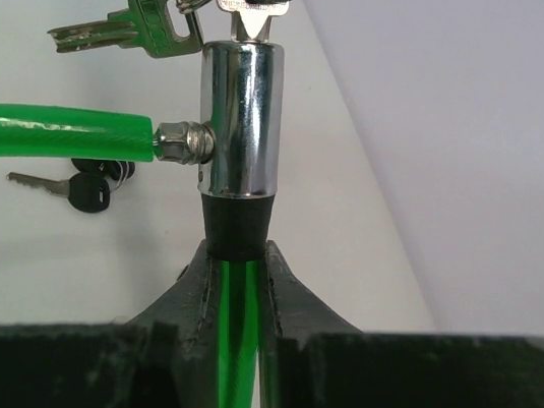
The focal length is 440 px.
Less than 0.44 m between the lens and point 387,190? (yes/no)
no

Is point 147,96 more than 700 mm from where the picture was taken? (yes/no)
no

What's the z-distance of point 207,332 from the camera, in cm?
7.6 cm

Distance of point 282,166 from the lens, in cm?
44.5 cm

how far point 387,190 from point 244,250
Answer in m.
0.605 m

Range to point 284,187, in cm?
43.1 cm

